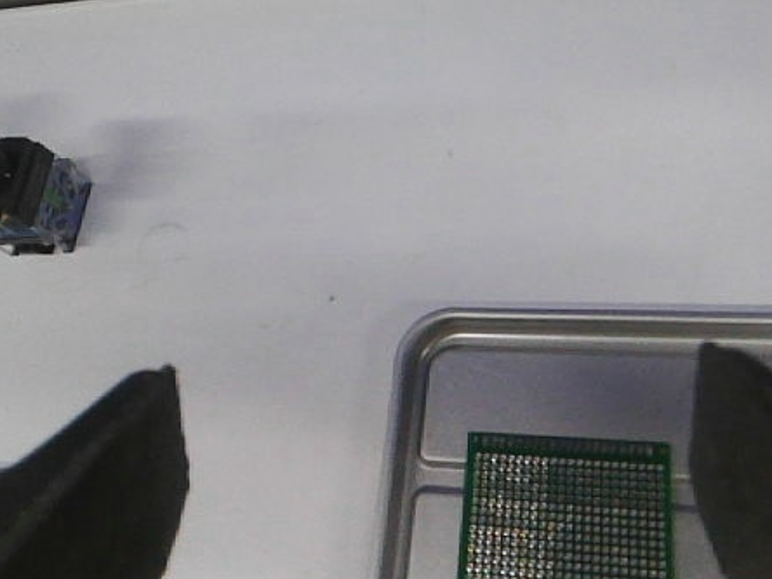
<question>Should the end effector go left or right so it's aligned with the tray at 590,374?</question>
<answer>Right.</answer>
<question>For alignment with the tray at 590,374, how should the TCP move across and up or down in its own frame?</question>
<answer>Right 4.8 cm, down 7.6 cm.</answer>
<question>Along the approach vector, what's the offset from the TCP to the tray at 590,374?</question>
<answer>About 13.1 cm.</answer>
